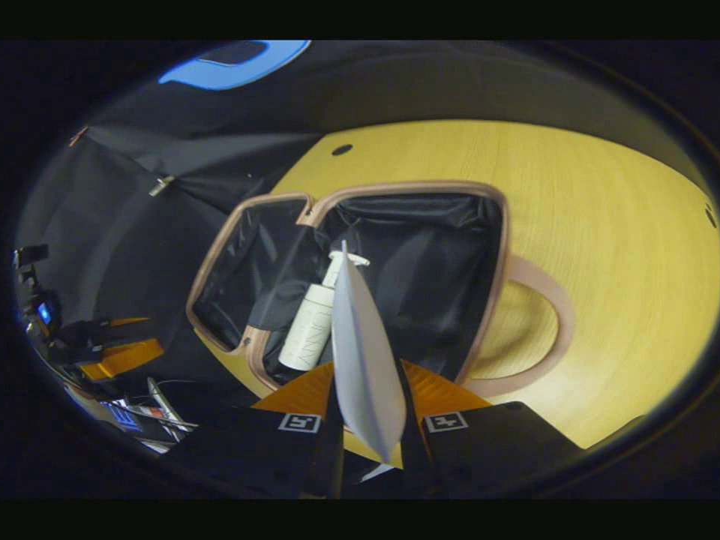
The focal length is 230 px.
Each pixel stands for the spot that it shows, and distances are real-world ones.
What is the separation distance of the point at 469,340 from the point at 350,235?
0.715 ft

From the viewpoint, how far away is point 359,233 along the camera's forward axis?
30.9 centimetres

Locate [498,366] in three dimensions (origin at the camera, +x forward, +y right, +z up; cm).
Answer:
(18.6, 14.9, -11.3)

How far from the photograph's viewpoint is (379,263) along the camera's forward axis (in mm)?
284

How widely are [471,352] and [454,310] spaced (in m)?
0.077

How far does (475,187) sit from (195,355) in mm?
1209

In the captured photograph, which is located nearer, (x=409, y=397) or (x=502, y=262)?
(x=409, y=397)

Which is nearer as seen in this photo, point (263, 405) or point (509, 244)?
point (263, 405)

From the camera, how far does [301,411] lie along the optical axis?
7.5 centimetres

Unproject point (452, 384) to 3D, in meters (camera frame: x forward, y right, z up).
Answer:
(0.097, 0.049, -0.067)

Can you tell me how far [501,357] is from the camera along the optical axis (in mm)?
189

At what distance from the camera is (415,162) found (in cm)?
34.5

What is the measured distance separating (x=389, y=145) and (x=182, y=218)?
2.219 feet

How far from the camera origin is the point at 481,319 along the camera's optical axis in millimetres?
152

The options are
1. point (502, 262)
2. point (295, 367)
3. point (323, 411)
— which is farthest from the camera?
point (295, 367)

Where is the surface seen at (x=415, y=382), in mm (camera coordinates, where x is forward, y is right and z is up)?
(103, 30, -67)

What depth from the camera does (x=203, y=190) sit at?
51.3 cm

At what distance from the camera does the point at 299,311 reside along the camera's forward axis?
0.269 metres

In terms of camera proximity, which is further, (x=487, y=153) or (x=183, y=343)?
(x=183, y=343)

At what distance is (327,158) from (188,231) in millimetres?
571

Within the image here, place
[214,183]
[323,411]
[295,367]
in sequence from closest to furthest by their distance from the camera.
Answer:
[323,411] < [295,367] < [214,183]

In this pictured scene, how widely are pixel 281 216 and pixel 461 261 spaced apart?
0.860 ft

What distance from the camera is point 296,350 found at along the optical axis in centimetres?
25.4
